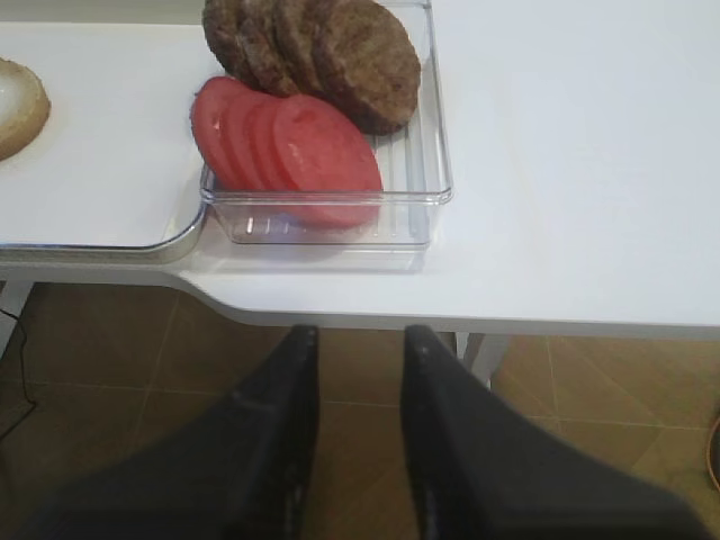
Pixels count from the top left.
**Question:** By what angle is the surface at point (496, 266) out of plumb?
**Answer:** approx. 90°

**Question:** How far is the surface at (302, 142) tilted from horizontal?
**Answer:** approx. 39°

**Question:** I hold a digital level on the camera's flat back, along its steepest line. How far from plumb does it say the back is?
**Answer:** approx. 57°

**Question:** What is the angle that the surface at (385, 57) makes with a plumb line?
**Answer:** approx. 46°

